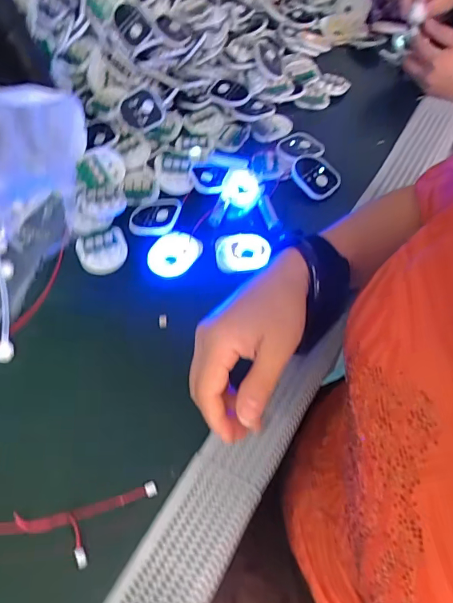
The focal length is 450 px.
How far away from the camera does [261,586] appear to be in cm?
42.1

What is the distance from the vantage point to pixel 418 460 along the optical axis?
0.24 meters

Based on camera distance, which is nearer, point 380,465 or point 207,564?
point 380,465

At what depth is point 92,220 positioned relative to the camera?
0.49 m

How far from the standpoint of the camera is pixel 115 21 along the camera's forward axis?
1.947 feet

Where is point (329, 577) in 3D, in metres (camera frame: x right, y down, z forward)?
(0.089, 0.238, 0.385)

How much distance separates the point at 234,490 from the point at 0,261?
0.33m

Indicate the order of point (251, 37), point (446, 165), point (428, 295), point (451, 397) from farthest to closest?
point (251, 37)
point (446, 165)
point (428, 295)
point (451, 397)

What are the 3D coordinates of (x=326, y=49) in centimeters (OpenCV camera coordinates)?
(17.0, -42.6, 75.3)

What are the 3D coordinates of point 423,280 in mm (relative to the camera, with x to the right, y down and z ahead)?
(126, -14, 284)

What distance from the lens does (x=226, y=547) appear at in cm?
31.1

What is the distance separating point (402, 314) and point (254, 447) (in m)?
0.15

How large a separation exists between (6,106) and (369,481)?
0.47m

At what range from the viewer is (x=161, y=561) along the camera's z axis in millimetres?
305

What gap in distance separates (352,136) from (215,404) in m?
0.66

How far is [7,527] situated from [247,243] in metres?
0.33

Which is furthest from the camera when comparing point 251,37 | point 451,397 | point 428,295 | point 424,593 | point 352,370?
point 251,37

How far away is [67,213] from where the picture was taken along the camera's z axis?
50.1 cm

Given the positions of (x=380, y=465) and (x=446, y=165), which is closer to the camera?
(x=380, y=465)

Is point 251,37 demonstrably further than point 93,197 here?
Yes

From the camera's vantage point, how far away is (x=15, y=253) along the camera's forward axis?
0.47 meters

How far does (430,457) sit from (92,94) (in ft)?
1.94

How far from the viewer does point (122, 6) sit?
1.915ft
